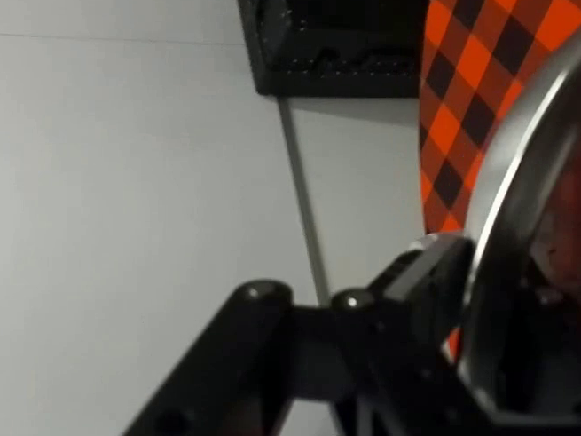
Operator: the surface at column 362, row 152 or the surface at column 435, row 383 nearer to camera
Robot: the surface at column 435, row 383
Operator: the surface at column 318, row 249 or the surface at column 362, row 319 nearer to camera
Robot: the surface at column 362, row 319
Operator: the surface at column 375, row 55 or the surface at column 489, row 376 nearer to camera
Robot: the surface at column 489, row 376
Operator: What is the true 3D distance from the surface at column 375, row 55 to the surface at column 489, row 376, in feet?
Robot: 5.4 ft
